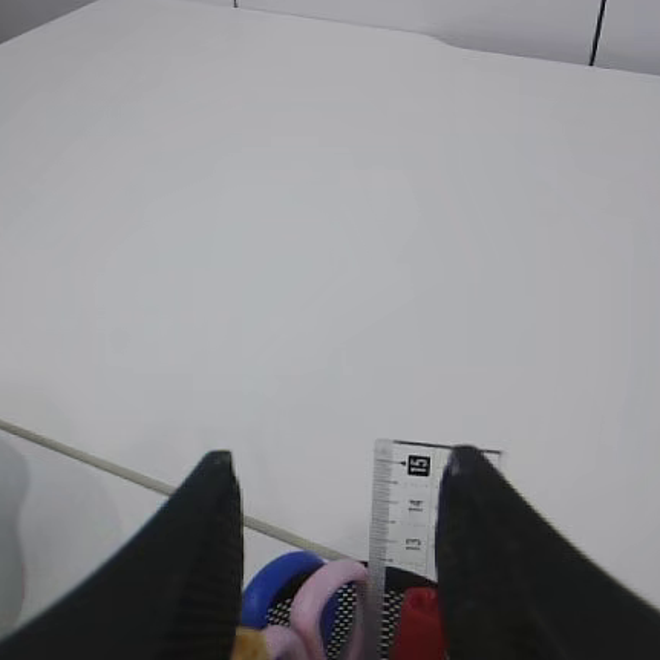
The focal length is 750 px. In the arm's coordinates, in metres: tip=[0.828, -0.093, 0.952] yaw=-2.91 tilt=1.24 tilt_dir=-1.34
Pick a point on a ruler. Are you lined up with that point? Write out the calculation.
Ruler: at (409, 467)
Spot straight below the gripper: (335, 657)
Offset right in the image ≈ 0.017 m
Offset up in the image ≈ 0.029 m
Image right, in the arm's axes = (cos(yaw), sin(yaw)) = (cos(-2.91), sin(-2.91)) = (-0.973, -0.230)
Image up, in the arm's axes = (-sin(yaw), cos(yaw)) = (0.230, -0.973)
Move = offset right * image right + offset up * image up = 0.017 * (-0.973, -0.230) + 0.029 * (0.230, -0.973) = (-0.010, -0.032) m
Target = tip + move = (0.828, -0.093) + (-0.010, -0.032) = (0.818, -0.125) m
Length of the move = sqrt((-0.010)^2 + (-0.032)^2) = 0.034 m
Lined up (within 0.02 m)? 0.034 >= 0.02, so no
